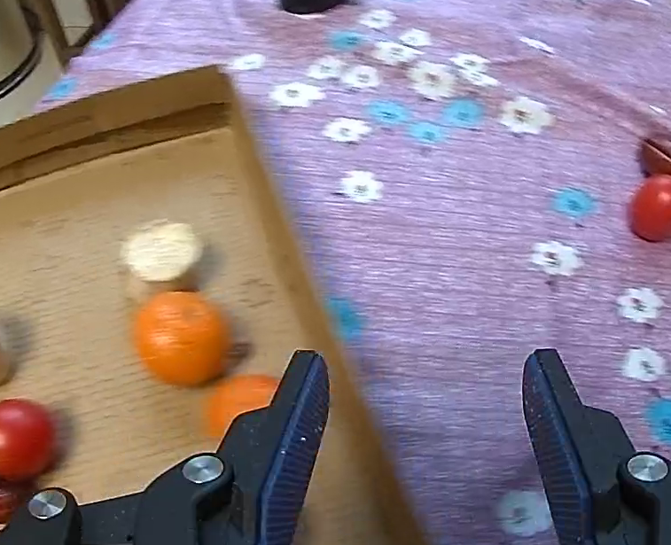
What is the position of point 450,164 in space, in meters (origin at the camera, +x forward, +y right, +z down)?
(0.267, 0.057, -0.054)

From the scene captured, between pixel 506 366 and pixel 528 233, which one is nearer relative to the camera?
pixel 506 366

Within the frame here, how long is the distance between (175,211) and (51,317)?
79mm

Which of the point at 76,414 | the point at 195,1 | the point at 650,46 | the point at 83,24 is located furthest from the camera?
the point at 83,24

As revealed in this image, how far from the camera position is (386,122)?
287 mm

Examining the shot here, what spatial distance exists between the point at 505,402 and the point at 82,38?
169.9 centimetres

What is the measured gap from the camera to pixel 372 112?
292 mm

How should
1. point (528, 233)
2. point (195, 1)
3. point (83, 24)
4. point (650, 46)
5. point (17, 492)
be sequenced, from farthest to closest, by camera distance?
1. point (83, 24)
2. point (195, 1)
3. point (650, 46)
4. point (528, 233)
5. point (17, 492)

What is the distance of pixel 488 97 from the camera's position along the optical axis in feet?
0.935

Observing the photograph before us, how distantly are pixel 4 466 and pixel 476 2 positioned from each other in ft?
1.283

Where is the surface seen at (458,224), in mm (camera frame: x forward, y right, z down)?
(246, 56, -22)

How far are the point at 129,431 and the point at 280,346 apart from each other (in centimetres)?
7.0

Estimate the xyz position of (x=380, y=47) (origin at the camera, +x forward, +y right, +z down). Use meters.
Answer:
(0.305, 0.024, -0.133)

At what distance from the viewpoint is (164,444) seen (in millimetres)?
194

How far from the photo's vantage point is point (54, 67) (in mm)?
1659

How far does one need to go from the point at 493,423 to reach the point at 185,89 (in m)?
0.215

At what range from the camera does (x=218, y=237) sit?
9.81 inches

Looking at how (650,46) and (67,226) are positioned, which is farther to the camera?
(650,46)

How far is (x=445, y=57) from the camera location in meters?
0.310

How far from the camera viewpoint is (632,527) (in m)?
0.067

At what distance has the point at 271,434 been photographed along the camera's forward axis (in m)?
0.093

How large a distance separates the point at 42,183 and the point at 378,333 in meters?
0.198

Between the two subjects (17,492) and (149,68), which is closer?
(17,492)
